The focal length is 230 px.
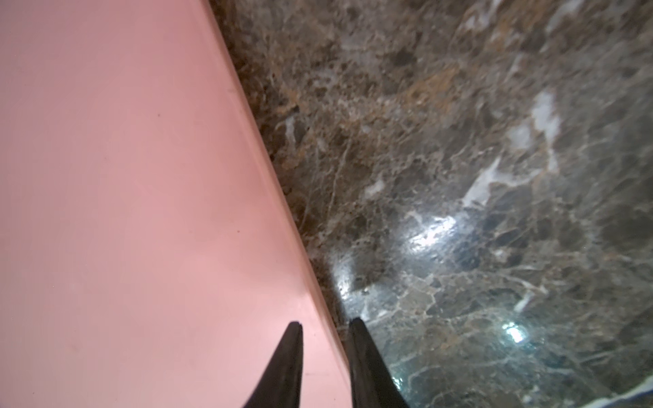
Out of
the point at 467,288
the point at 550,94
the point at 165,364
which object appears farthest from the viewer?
the point at 165,364

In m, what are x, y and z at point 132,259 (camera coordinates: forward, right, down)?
(0.112, -0.095, 0.026)

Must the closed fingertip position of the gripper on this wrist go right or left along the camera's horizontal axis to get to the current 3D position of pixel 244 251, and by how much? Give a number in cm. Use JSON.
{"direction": "left", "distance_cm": 3.7}

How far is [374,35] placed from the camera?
7.9cm

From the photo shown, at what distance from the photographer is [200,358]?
0.418 ft

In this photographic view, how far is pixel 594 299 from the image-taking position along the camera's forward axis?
0.321ft

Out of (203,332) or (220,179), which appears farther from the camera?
(203,332)

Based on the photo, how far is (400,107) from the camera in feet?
0.28

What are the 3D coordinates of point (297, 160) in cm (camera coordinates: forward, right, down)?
(9.4, -1.2, -1.6)

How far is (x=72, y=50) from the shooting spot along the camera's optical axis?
88 millimetres

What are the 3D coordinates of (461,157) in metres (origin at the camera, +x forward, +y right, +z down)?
(0.087, 0.052, -0.016)

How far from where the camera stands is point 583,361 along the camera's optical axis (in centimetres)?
10.7

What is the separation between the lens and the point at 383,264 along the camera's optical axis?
104 mm

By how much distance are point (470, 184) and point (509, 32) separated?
48 millimetres

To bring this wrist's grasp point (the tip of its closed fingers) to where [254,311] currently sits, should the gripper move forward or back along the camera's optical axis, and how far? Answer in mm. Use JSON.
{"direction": "forward", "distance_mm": 21}

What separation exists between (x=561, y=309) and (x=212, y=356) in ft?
0.56

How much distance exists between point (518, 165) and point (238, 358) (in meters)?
0.16

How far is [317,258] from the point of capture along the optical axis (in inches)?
4.19

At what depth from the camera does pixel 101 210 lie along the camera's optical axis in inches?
4.16

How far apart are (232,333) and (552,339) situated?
155mm

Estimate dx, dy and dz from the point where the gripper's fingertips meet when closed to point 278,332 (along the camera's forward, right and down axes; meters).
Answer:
(0.023, -0.024, 0.012)

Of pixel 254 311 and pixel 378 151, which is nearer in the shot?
pixel 378 151

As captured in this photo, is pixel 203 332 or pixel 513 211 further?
pixel 203 332

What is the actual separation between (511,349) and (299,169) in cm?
12.9

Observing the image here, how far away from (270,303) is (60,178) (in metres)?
0.11

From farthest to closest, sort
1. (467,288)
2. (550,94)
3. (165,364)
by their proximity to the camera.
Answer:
1. (165,364)
2. (467,288)
3. (550,94)

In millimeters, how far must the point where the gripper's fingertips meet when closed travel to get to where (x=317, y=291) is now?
19
